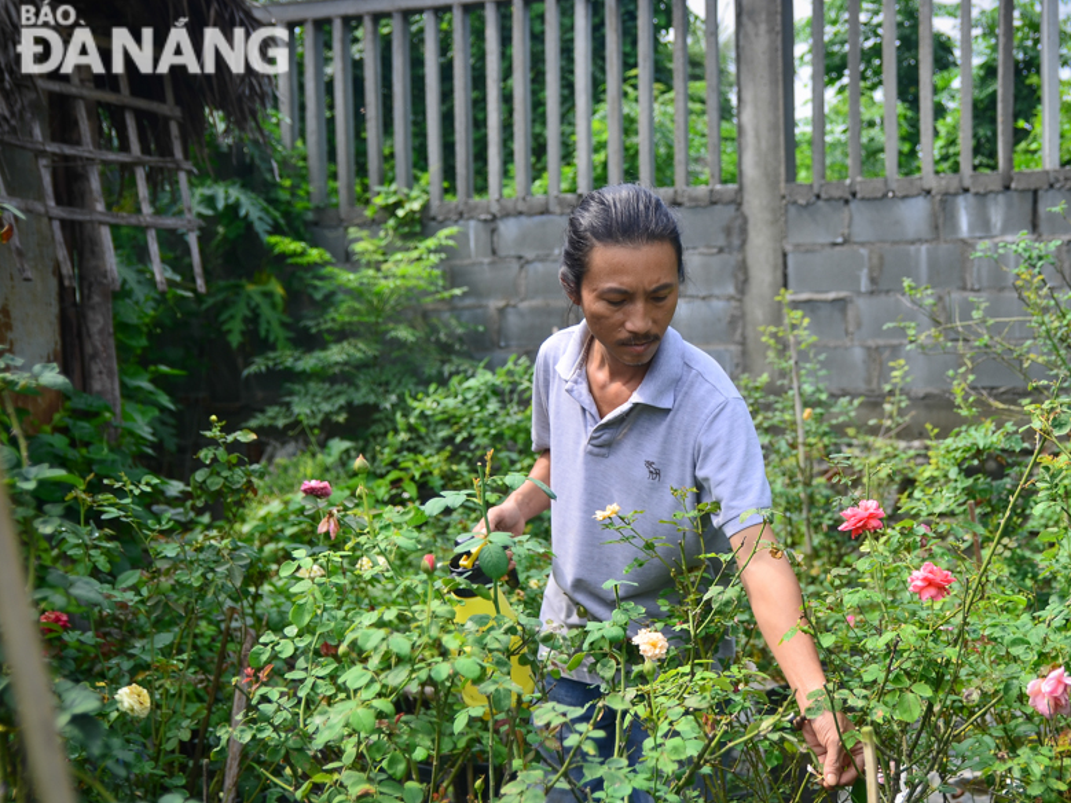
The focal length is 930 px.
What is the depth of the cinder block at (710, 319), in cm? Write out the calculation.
Edges: (672, 322), (740, 322)
Physical size: about 35.9 cm
Size in pixels = 740 - 672 = 68 px
Depth = focal length * physical size / size in pixels = 930 * 35.9 / 68 = 491.0 cm
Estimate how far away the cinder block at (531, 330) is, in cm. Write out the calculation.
Edges: (499, 325), (566, 325)
Physical size: about 36.8 cm
Size in pixels = 566 - 499 = 67 px
Depth = focal length * physical size / size in pixels = 930 * 36.8 / 67 = 510.8 cm
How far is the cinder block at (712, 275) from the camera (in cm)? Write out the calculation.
Edges: (686, 274), (742, 275)
Physical size: about 29.1 cm
Size in pixels = sqrt((742 - 686)^2 + (275 - 274)^2) = 56 px
Depth = focal length * physical size / size in pixels = 930 * 29.1 / 56 = 483.3 cm
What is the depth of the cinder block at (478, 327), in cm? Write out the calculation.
Edges: (469, 308), (488, 352)
Physical size: about 26.9 cm
Size in pixels = sqrt((488 - 469)^2 + (352 - 308)^2) = 48 px
Depth = focal length * physical size / size in pixels = 930 * 26.9 / 48 = 521.2 cm
